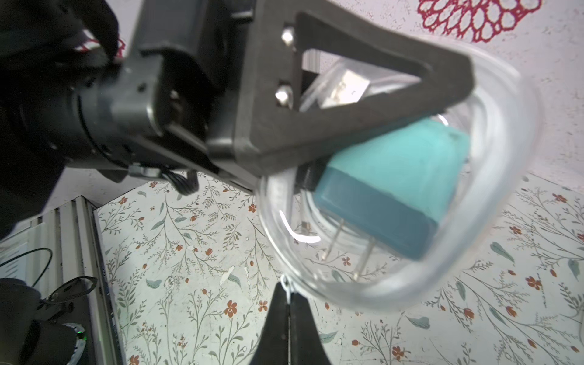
Roughly how far is the surface at (210,271) from the surface at (174,173) in the actual scene? No need to be exact. Answer: 11 inches.
farther from camera: the surface at (214,225) or the surface at (491,81)? Answer: The surface at (214,225).
If you measured from the camera, would the surface at (333,338) or the surface at (387,153) be closer? Answer: The surface at (387,153).
Estimate depth: the surface at (210,271). No need to be exact. Answer: 13 inches.
Between the surface at (174,173) and the surface at (384,149), which is at greater depth? Answer: The surface at (174,173).
Please estimate how far the surface at (214,225) lies from the surface at (333,338). No need to be exact. Answer: 10 inches.
